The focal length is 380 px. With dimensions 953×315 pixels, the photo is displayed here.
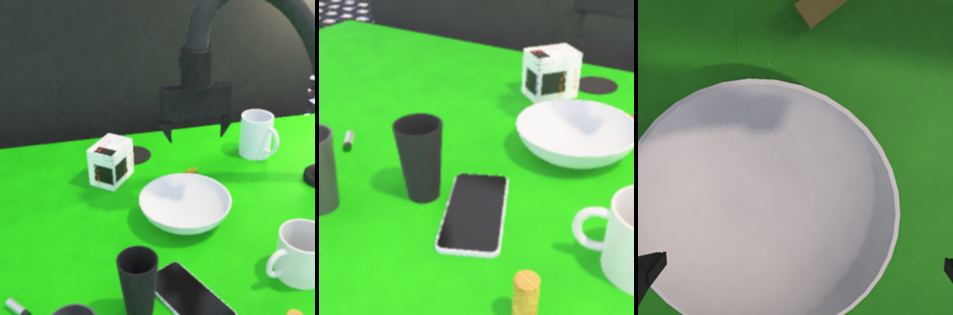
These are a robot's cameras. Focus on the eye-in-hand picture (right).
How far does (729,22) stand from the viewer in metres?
0.270

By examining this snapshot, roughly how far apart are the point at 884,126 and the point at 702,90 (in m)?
0.138

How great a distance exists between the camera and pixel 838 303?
0.912 ft

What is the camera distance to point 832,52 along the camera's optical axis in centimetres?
27.4

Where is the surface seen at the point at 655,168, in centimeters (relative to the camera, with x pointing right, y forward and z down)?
(-9.9, 27.0, 0.8)

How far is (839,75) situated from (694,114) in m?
0.108

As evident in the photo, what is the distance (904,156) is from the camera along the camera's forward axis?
0.958ft

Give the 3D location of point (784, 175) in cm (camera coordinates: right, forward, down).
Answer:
(-0.8, 29.4, 1.4)

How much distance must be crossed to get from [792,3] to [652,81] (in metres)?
0.117

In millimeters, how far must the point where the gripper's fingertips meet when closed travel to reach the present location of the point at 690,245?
187

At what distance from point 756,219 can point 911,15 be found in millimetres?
193

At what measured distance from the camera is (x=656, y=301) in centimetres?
33.1

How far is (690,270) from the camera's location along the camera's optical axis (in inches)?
11.56

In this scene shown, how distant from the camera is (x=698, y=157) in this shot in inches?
11.25

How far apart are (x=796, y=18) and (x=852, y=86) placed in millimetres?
63

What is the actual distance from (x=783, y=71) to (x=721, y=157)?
0.081m

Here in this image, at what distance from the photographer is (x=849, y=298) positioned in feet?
0.903

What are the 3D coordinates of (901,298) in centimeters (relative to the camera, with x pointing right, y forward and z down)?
(9.2, 32.5, 12.3)

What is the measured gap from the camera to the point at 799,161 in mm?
291
